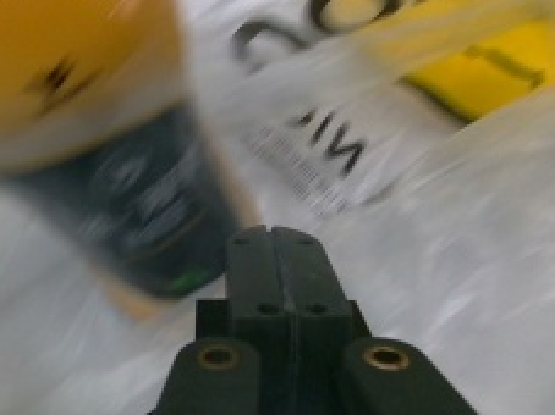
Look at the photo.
**If I'm looking through this camera, how far away is the surface at <184, 384>? Give it in cm. Just the number.**
6.3

**Tell me the distance from the camera to the surface at <507, 113>. Give it in cm. Just the number.**
20.2

**Range to the surface at <402, 142>? Give it in cm. Just the number.**
20.3

**How far would I have to move to get from the surface at <89, 142> to the surface at <402, 142> in a straight line? Give it in cm. Just the number.**
13.4

**Please determine whether the surface at <106, 162> is closer to the camera than the surface at <546, 238>. Reply YES or NO.**
YES

